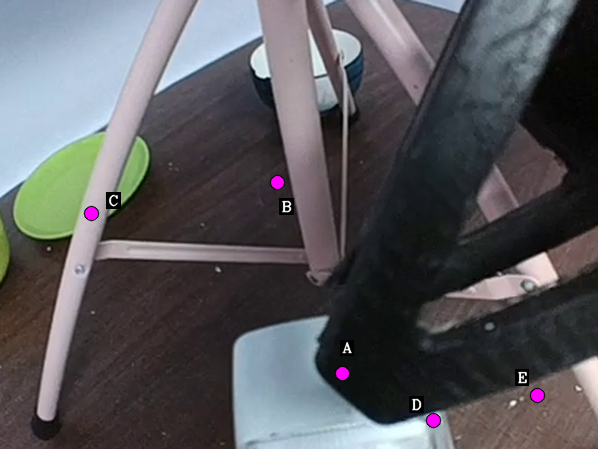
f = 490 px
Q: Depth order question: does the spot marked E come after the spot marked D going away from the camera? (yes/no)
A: yes
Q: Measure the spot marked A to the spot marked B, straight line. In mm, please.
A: 372 millimeters
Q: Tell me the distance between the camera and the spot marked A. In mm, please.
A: 66 millimeters
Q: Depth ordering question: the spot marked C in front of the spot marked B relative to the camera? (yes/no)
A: yes
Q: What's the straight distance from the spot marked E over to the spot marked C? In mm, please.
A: 265 millimeters
